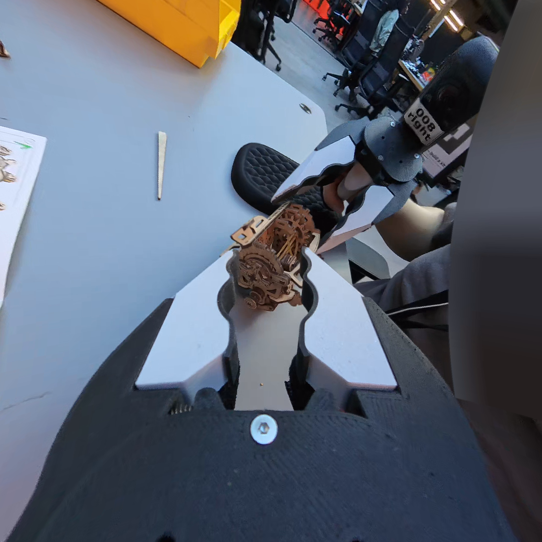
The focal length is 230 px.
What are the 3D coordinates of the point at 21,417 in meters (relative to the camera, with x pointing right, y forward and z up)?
(-0.136, 0.124, -0.080)

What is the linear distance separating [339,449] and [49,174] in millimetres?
270

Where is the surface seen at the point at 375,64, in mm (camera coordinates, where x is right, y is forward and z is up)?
(1268, 2764, 2510)

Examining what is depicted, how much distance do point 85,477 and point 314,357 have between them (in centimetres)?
5.7

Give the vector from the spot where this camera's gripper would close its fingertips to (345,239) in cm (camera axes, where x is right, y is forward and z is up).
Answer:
(7.3, 7.0, 1.7)

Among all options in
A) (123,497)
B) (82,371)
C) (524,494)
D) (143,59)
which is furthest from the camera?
(143,59)

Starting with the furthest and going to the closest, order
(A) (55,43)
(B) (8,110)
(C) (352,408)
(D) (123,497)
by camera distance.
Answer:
(A) (55,43)
(B) (8,110)
(C) (352,408)
(D) (123,497)

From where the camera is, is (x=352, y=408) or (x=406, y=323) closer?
(x=352, y=408)

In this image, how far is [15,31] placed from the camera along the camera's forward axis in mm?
236

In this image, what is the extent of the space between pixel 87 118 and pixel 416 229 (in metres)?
0.45

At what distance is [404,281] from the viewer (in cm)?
31.6

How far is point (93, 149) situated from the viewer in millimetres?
219

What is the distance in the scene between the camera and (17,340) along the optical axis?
0.448ft

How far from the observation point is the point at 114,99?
262mm

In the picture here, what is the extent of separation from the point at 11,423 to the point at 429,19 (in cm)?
596.2

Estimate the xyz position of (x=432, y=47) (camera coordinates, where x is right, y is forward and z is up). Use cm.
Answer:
(303.0, 426.4, 420.0)

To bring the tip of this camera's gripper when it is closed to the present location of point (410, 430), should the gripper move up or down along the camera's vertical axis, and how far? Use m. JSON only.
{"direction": "down", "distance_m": 0.052}

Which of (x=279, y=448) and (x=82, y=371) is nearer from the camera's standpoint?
(x=279, y=448)

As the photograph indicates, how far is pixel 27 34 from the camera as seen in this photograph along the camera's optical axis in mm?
242

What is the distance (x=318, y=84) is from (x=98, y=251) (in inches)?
164.54

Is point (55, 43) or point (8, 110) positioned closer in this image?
point (8, 110)

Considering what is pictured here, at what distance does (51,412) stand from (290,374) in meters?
0.17

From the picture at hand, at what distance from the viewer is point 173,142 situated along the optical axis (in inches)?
10.88

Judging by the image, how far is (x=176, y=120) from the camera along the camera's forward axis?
29.8cm

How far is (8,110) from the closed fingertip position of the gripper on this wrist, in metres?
0.26

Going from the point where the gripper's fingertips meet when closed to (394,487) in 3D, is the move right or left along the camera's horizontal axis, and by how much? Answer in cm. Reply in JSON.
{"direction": "right", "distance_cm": 2.3}

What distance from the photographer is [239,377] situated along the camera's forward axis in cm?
19.0
